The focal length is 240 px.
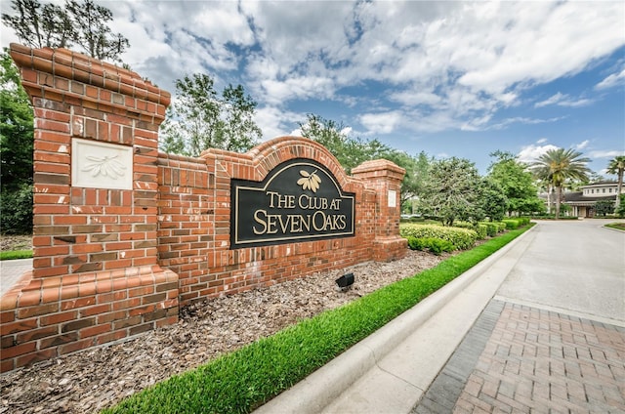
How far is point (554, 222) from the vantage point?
32.6 m

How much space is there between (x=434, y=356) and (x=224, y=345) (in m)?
2.18

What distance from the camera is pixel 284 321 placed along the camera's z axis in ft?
9.30

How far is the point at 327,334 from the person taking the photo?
2467 mm

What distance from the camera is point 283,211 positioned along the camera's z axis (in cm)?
404

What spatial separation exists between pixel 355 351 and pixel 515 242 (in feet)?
42.8

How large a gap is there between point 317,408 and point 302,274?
2589mm

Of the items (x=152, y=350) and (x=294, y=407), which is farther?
(x=152, y=350)

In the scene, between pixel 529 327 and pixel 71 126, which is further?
pixel 529 327

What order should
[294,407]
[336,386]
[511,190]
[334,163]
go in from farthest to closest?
[511,190] > [334,163] > [336,386] > [294,407]

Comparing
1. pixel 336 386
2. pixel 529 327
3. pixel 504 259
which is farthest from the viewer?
pixel 504 259

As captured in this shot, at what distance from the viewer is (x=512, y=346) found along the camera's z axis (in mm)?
2832

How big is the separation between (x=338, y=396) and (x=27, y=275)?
3366mm

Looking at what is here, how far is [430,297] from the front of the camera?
387cm

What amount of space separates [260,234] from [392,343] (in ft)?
7.50

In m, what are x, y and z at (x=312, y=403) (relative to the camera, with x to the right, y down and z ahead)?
(0.00, 1.46, 1.78)

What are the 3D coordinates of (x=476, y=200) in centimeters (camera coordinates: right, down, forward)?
(775, -30, 1139)

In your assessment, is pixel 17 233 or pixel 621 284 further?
pixel 17 233

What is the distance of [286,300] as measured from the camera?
343 cm

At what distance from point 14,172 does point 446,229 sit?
67.2 ft

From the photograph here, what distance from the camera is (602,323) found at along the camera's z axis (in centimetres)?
345

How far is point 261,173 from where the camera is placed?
370 cm

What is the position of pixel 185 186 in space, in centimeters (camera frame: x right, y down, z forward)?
(-159, -25, 300)
